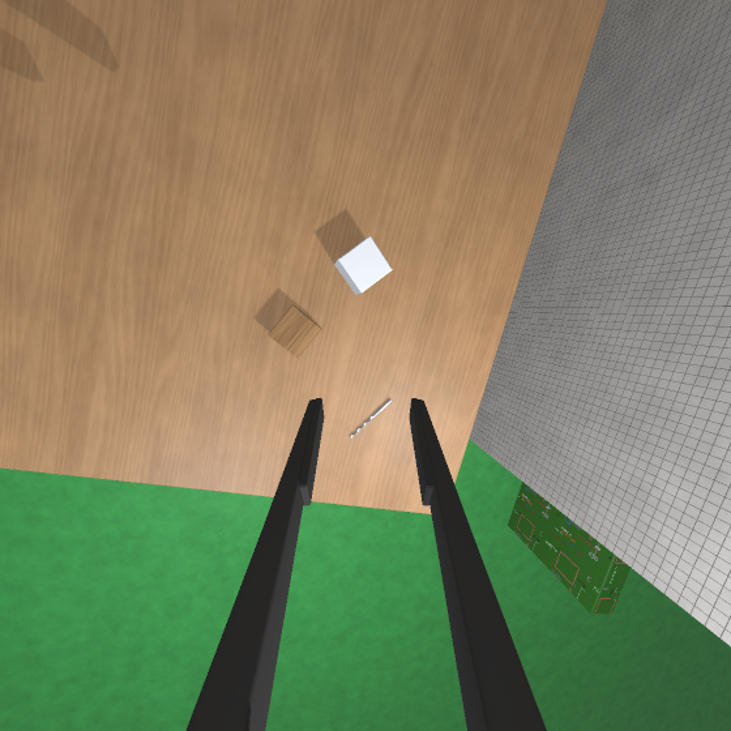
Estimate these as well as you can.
Prompt: Who's closer to the camera, the spot at (672, 543) or the cube near (363, 265)?
Response: The cube near (363, 265).

Prompt: please estimate depth for the block near (295, 332)
Response: 299 millimeters.

Prompt: Distance, the spot at (328, 586) to the block near (295, 332)?
Response: 1467 millimeters.

Prompt: Distance, the cube near (363, 265) to the spot at (15, 112)?
Response: 310 millimeters.

Prompt: From this vantage point, how far off is the spot at (286, 691)?
Response: 1404 millimeters.

